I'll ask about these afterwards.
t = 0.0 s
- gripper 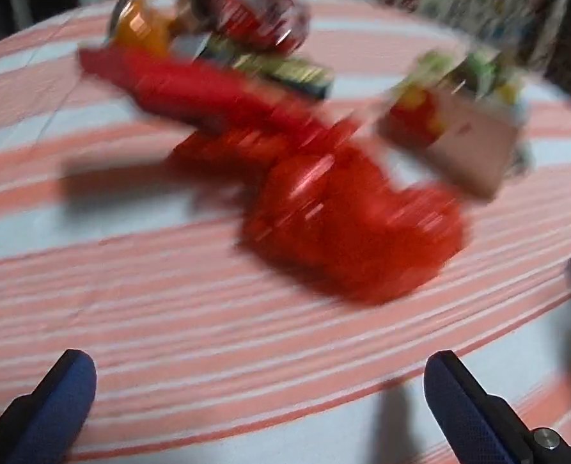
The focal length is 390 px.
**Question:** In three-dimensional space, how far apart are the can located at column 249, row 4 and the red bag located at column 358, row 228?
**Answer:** 0.152m

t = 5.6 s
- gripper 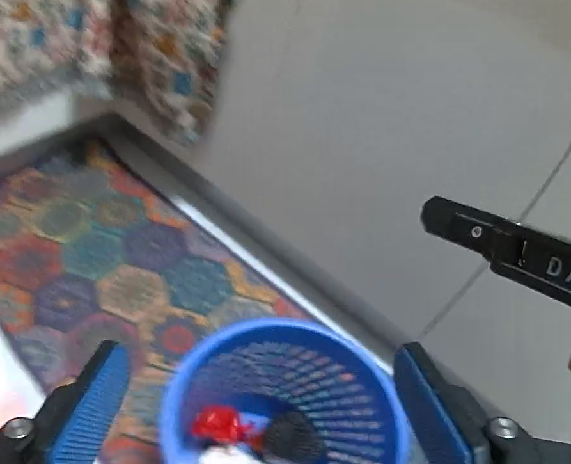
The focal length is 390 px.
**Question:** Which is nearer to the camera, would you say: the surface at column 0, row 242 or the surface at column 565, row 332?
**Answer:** The surface at column 565, row 332

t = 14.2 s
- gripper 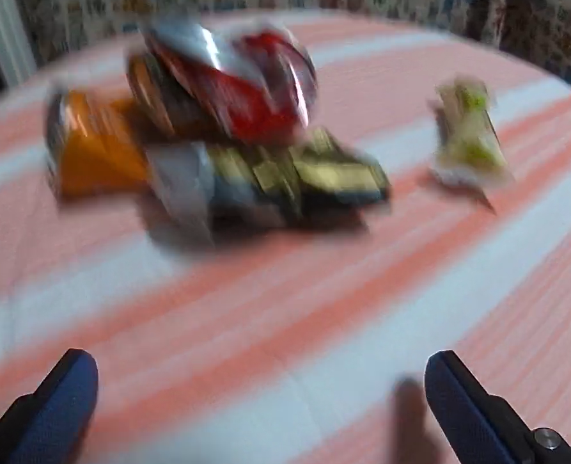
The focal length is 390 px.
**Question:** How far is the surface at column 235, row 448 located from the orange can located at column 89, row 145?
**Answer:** 0.140m

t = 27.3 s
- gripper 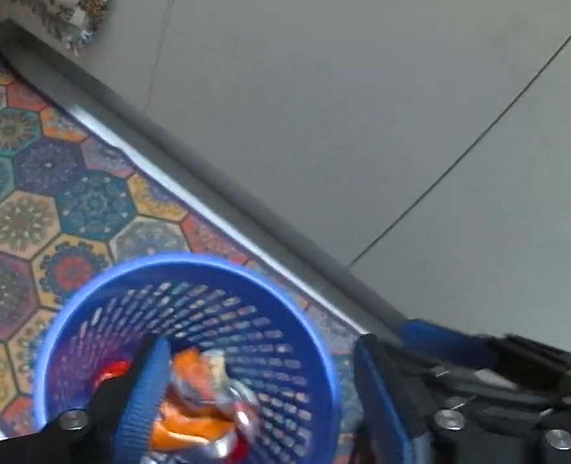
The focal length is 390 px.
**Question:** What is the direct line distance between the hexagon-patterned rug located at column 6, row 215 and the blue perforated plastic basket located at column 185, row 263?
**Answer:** 0.419m

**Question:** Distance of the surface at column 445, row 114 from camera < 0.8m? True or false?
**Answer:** True

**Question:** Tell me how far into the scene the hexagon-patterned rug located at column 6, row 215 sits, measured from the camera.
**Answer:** 0.534m

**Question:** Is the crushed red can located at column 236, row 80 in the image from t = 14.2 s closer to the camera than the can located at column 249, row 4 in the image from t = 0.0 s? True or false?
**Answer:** True

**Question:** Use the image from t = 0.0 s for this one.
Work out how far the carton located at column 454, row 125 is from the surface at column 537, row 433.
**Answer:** 0.156m

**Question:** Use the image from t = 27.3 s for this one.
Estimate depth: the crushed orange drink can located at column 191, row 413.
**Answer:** 0.412m

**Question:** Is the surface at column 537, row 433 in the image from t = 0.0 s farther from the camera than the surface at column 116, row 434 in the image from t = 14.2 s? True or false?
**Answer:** False

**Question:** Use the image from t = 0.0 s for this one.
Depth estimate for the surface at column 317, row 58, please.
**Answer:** 0.282m

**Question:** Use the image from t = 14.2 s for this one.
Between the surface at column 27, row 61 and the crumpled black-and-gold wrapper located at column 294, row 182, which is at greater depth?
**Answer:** The surface at column 27, row 61

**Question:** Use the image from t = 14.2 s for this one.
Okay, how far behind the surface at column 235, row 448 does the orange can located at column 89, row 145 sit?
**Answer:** 0.047m

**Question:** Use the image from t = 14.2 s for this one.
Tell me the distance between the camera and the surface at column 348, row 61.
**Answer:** 0.282m

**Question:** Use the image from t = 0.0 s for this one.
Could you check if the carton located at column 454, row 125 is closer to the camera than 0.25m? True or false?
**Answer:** True

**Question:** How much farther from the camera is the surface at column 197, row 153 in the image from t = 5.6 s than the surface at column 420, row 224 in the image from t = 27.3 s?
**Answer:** 0.307m

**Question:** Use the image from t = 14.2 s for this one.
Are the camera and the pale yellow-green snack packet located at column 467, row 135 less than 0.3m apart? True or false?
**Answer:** True

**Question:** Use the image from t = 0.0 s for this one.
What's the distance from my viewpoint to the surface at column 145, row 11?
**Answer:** 0.220m

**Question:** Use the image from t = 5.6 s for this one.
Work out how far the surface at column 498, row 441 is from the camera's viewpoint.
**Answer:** 0.067m

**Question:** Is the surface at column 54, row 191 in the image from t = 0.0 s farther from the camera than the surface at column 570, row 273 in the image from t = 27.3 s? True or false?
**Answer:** False

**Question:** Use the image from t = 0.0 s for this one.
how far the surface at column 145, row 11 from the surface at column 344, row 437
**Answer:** 0.265m

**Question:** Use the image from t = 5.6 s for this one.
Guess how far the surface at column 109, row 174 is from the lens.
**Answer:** 0.930m

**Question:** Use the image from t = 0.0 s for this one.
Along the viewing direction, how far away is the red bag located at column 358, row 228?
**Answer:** 0.133m

